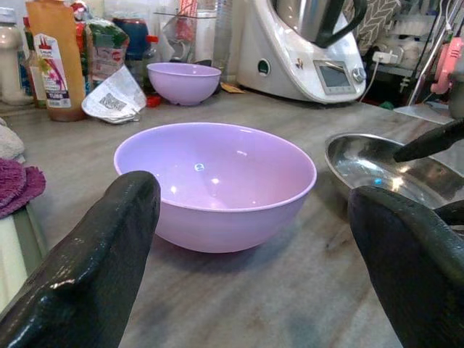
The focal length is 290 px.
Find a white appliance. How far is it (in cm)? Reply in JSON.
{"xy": [280, 64], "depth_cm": 62.7}
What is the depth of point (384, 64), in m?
0.904
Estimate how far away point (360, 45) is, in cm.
91.7
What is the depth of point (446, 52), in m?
0.839
